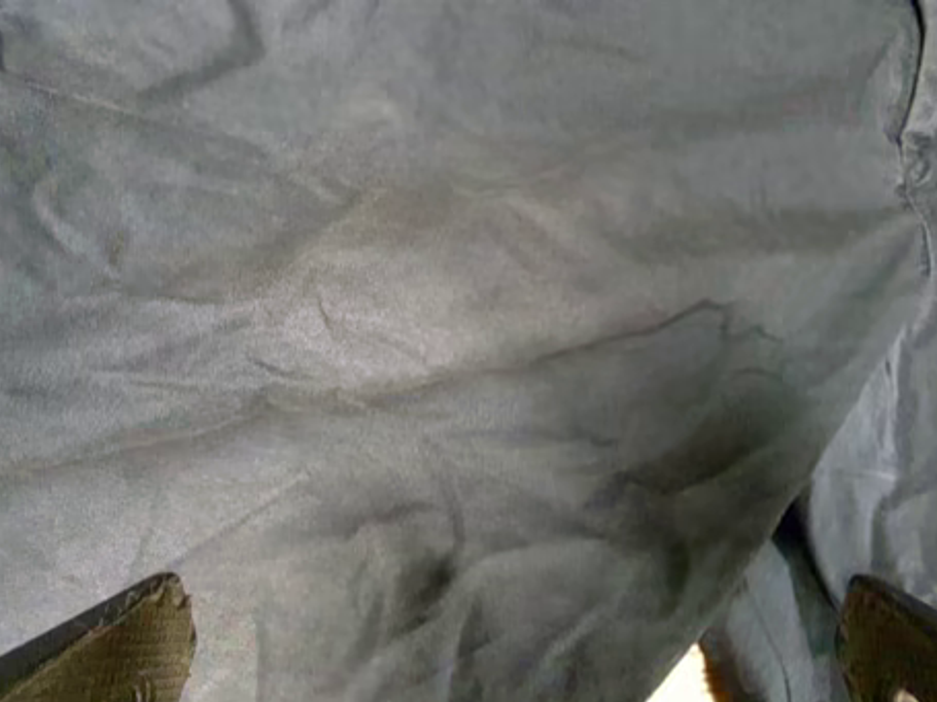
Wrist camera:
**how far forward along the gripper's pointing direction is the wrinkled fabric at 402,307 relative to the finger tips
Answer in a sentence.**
Along the gripper's pointing direction, the wrinkled fabric at 402,307 lies ahead of the fingertips by 13.3 cm.

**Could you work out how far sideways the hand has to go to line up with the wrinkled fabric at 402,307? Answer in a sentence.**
The side offset from the fingertips to the wrinkled fabric at 402,307 works out to 3.8 cm to the left.

